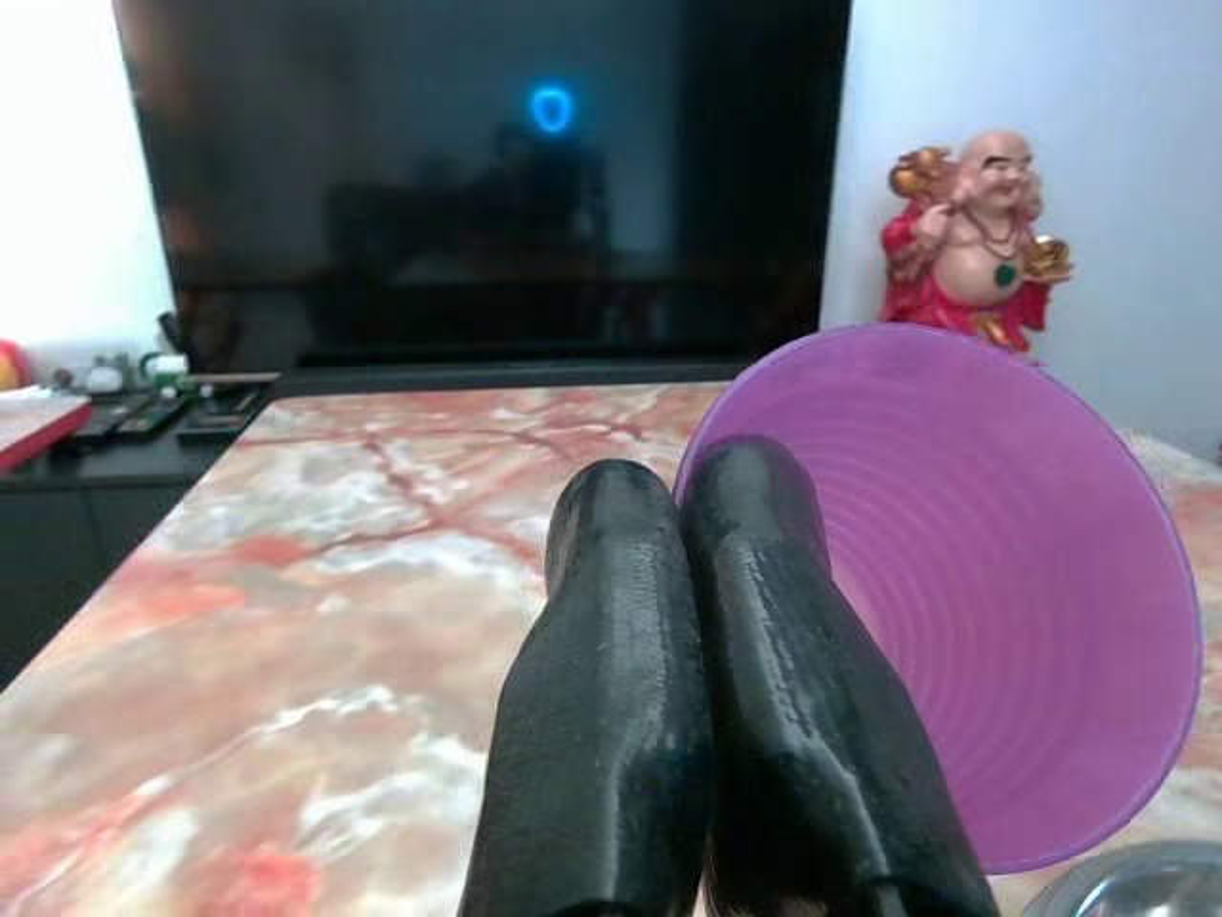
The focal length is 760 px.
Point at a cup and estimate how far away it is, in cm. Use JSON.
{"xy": [993, 591], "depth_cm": 13.6}
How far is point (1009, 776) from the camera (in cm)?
11.6
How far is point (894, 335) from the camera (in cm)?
12.1
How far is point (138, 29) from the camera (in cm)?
103.6
